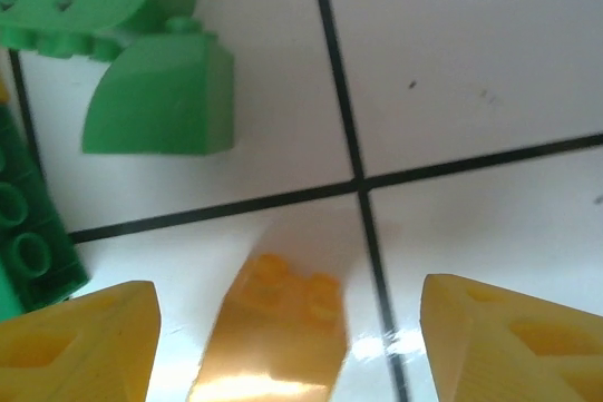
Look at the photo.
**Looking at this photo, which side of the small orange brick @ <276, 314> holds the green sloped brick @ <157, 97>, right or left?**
Left

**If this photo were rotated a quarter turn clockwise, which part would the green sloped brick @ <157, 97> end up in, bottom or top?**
Top

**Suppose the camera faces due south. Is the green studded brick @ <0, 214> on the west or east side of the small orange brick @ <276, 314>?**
East

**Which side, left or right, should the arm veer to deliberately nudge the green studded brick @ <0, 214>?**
Left

